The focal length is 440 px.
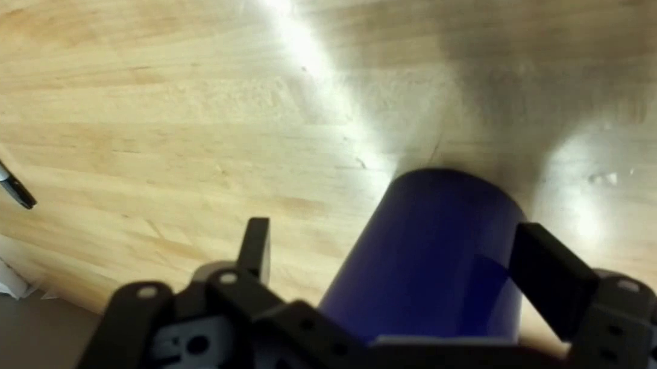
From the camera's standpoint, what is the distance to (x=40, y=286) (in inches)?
39.04

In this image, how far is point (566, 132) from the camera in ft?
0.506

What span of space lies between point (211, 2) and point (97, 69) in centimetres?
11.1

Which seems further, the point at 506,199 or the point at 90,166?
the point at 90,166

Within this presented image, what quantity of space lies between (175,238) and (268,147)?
0.200m

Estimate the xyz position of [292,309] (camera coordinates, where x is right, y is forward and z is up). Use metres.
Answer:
(-0.008, 0.094, -0.027)

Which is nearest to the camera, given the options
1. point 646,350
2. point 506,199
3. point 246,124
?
point 646,350

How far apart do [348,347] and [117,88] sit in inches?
9.08

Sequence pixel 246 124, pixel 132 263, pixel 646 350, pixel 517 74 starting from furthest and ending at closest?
pixel 132 263 > pixel 246 124 > pixel 517 74 > pixel 646 350

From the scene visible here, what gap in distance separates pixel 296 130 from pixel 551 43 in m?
0.114

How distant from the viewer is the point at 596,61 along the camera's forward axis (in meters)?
0.134

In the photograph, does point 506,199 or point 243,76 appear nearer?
point 506,199

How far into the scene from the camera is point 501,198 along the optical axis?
0.594 ft

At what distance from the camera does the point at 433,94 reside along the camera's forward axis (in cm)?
16.6

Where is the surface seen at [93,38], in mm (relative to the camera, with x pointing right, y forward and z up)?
(-125, 231, 78)

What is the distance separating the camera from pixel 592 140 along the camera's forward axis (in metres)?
0.152

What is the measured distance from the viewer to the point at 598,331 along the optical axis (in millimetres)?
92

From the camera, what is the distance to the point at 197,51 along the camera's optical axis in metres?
0.204

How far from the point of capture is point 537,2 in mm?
129

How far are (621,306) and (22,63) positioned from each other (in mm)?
341

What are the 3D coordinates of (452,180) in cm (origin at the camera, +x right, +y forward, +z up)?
(5.1, 18.3, 0.2)

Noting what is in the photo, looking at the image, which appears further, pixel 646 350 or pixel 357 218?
pixel 357 218

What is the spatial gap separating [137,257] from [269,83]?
363 millimetres
